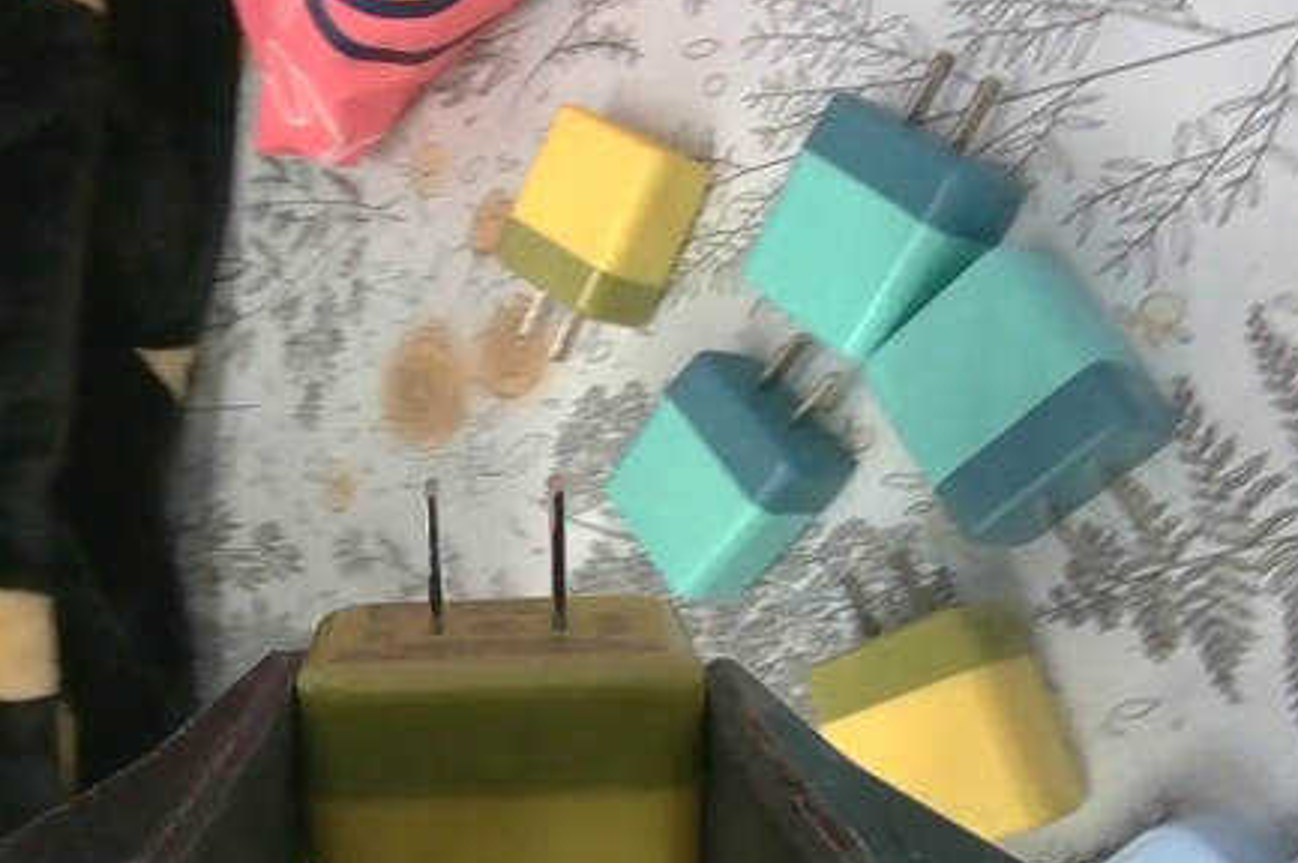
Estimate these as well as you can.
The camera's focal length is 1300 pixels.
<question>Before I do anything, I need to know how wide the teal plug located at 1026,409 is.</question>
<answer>Approx. 4.3 centimeters.</answer>
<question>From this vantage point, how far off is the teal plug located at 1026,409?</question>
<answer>Approx. 24.1 centimeters.</answer>
